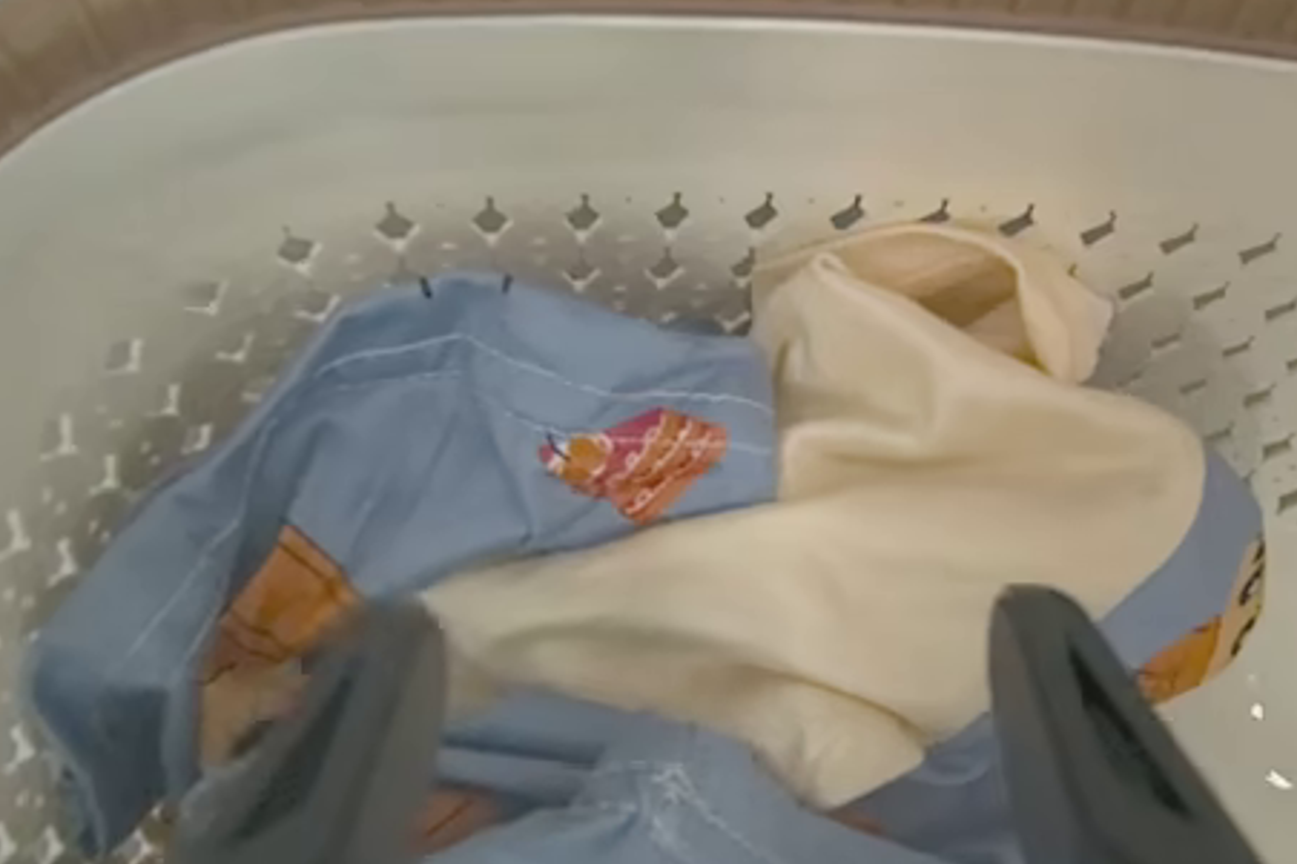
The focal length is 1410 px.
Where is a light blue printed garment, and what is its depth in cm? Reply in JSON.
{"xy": [486, 426], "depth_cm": 17.4}
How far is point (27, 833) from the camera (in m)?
0.180
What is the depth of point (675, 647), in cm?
17.6
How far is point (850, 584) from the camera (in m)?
0.177
